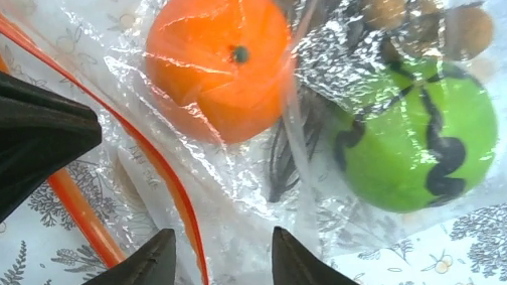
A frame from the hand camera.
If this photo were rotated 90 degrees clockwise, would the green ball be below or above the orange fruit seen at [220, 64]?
below

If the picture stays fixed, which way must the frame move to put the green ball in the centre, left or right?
right

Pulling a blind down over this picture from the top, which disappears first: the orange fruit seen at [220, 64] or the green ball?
the orange fruit

